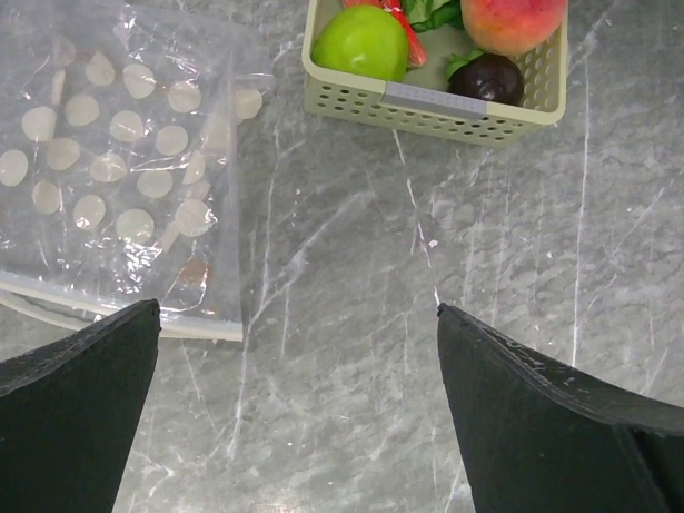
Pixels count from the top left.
(1) Compute the depth of the surface at (469, 500) in camera coordinates.
A) 701 millimetres B) 398 millimetres
Solution: B) 398 millimetres
(2) In terms of depth, which comes first from the camera: the surface at (419, 345) or the surface at (602, 124)?
A) the surface at (602, 124) B) the surface at (419, 345)
Solution: B) the surface at (419, 345)
(3) Is the surface at (60, 481) more in the foreground than the surface at (315, 224)?
A) Yes B) No
Solution: A) Yes
(4) Estimate depth: the surface at (661, 371).
A) 449 millimetres B) 902 millimetres
Solution: A) 449 millimetres
(5) How far away from the viewer does the surface at (109, 194) sit?
A) 749 millimetres B) 392 millimetres C) 205 millimetres D) 107 millimetres
Solution: B) 392 millimetres
(6) distance from the surface at (602, 124) to the surface at (315, 224)?
A) 852 millimetres B) 308 millimetres C) 512 millimetres
Solution: B) 308 millimetres
(7) how far away is the surface at (109, 194) from the surface at (419, 345)
A) 292 millimetres B) 135 millimetres
Solution: A) 292 millimetres
(8) how far away is the surface at (60, 481) from the surface at (469, 500)
A) 255 millimetres B) 381 millimetres
Solution: B) 381 millimetres
